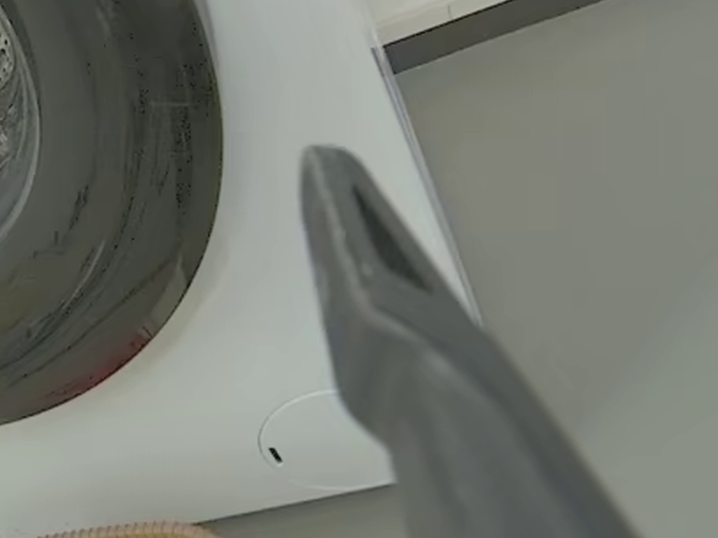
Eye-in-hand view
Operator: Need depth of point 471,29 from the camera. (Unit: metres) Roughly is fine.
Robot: 1.13 metres
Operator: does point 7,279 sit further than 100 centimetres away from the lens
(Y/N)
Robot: N
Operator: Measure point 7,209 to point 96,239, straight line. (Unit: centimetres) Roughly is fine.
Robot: 7 centimetres
